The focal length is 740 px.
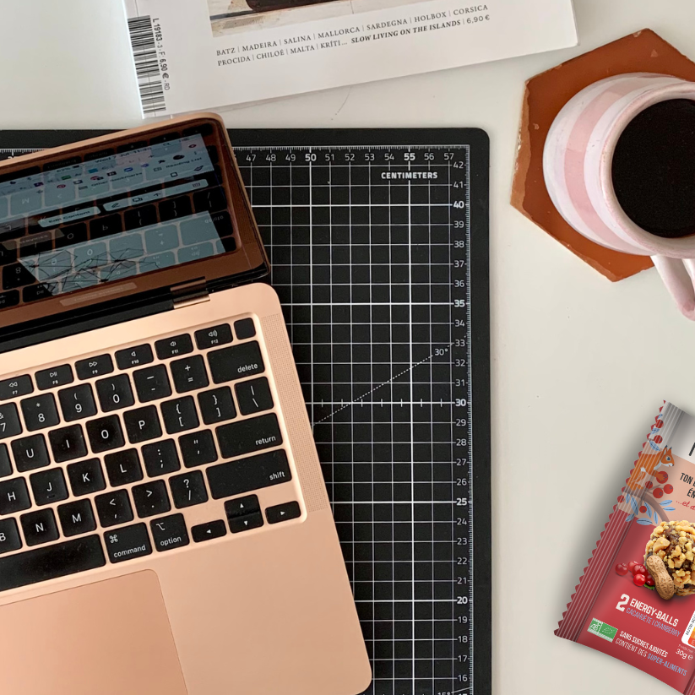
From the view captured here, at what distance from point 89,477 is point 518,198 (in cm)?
39

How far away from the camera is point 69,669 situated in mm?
550

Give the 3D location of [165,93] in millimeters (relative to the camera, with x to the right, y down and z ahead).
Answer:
(-143, -199, 572)

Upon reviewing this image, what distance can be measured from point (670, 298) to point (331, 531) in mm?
334

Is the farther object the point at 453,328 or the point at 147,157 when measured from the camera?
the point at 453,328

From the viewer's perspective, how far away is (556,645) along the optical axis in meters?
0.62

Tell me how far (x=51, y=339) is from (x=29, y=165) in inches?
4.9

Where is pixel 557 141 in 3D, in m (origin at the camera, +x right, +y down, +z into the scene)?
(0.15, -0.15, 0.53)

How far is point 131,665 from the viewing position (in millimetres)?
553

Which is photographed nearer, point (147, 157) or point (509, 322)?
point (147, 157)

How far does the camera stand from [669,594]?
2.00ft

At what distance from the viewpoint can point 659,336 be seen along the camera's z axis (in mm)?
608

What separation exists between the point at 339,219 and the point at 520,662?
392 millimetres

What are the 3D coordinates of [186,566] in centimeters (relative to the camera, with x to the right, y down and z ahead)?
(-12, 16, 54)

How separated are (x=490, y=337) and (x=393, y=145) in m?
0.18

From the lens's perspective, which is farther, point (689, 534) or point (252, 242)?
point (689, 534)

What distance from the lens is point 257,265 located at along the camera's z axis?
527 millimetres

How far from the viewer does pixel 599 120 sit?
0.50 metres

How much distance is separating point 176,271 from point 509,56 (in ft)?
1.02

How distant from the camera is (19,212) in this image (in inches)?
19.6

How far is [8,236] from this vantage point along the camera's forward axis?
1.64 ft
